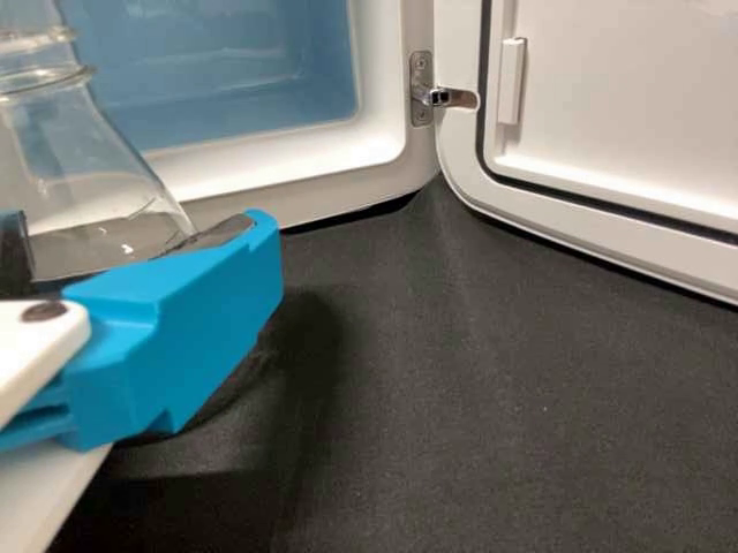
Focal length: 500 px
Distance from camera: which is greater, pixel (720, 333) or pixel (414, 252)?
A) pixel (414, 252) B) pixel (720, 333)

A)

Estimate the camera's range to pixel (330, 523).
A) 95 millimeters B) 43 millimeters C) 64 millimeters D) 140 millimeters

D)

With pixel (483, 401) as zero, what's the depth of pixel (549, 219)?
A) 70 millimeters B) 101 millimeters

A)

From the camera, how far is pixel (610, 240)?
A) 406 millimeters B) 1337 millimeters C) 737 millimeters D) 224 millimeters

D)

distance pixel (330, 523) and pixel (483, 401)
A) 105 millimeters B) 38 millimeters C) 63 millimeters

C)

